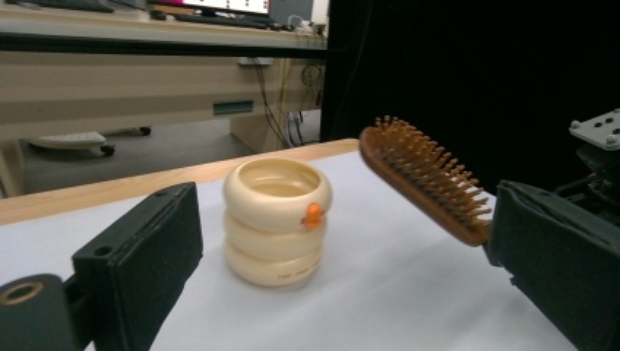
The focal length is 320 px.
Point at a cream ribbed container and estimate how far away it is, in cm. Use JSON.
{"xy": [277, 187], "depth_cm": 31.7}
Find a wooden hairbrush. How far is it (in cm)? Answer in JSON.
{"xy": [404, 157], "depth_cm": 25.6}
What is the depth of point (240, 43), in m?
1.421
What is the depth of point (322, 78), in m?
1.809
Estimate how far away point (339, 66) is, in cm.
147.1
